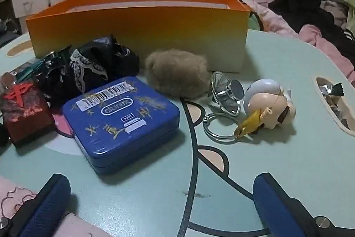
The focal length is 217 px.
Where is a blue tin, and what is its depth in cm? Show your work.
Position in the image: (123, 117)
Endpoints: (77, 144), (165, 97)
Size in the image = √((165 - 77)² + (144 - 97)²) = 100 px
Physical size ≈ 6.6 cm
Depth = focal length · physical size / size in the image = 217 · 6.6 / 100 = 14.3 cm
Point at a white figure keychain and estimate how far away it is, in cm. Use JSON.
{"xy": [266, 106], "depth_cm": 13.9}
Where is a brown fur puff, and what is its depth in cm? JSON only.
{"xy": [178, 76], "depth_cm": 17.3}
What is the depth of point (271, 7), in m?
1.013
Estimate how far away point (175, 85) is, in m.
0.179
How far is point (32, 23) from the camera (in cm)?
20.7
